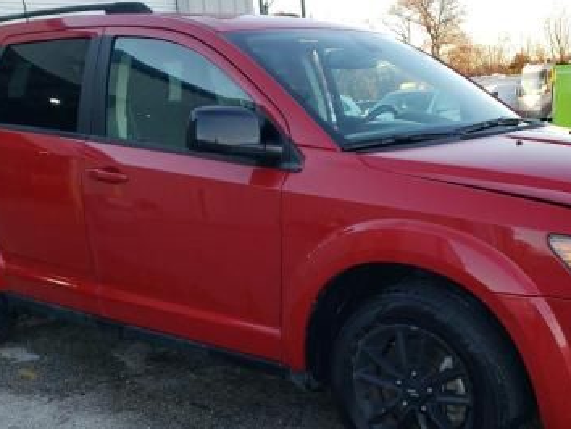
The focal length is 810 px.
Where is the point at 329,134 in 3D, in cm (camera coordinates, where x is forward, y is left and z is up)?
(307, -17, 30)

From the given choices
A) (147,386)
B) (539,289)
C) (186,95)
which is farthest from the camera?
(147,386)

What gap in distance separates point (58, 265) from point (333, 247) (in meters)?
1.73

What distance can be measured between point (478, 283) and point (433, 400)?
521 millimetres

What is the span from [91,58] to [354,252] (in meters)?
1.77

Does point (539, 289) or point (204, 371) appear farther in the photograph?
point (204, 371)

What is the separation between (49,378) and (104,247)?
3.51ft

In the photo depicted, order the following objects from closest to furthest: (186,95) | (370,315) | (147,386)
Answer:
1. (370,315)
2. (186,95)
3. (147,386)

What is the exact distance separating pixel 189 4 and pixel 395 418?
34.5 ft

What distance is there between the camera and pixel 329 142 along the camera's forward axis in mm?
3037

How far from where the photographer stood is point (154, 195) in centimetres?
350

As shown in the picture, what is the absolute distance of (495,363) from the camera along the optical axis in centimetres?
259

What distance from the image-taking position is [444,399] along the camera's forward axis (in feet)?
9.12

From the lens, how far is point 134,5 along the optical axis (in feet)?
13.8

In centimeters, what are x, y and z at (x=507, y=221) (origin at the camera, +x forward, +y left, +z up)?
(253, -70, -2)

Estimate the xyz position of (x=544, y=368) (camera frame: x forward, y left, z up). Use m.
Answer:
(2.47, -0.82, -0.48)

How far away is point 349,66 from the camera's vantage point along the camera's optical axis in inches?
144

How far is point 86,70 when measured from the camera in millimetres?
3916

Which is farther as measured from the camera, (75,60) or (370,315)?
(75,60)

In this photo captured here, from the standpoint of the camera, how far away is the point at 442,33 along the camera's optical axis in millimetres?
61580

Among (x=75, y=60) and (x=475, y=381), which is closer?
(x=475, y=381)

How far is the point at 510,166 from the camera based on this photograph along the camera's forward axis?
2.75m

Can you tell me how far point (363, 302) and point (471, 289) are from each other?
1.70ft
